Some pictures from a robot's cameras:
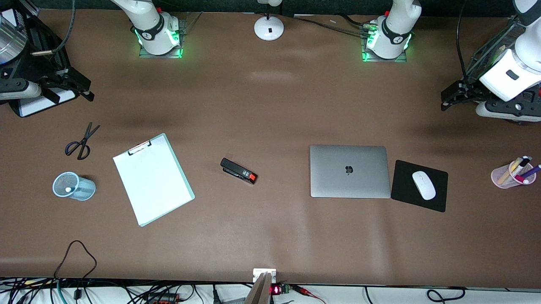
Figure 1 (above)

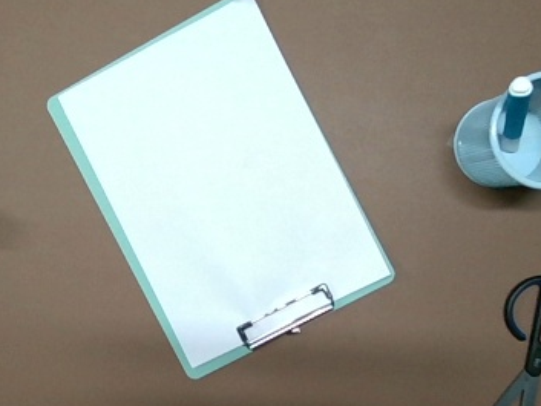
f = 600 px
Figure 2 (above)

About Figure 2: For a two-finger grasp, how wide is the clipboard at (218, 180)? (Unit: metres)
0.221 m
